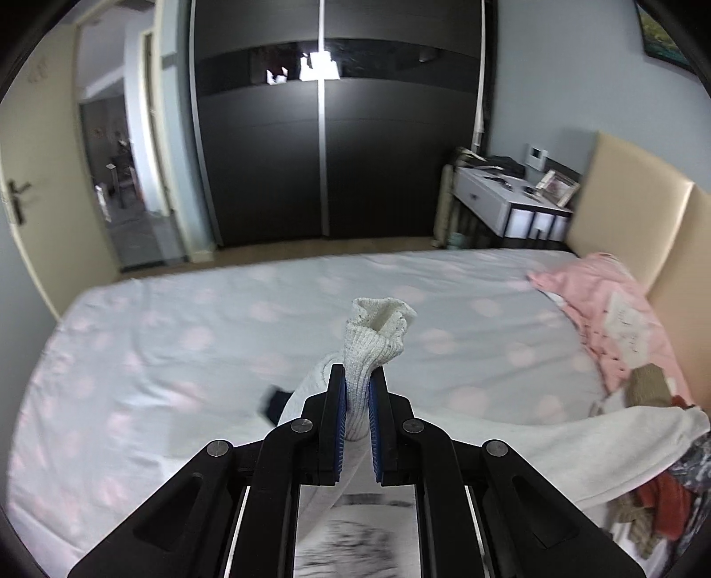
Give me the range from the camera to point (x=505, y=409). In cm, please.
41 cm
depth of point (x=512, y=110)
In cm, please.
110 cm
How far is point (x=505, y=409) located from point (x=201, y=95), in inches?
72 in
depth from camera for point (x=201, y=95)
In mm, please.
1003 mm
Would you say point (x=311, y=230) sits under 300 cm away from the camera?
yes
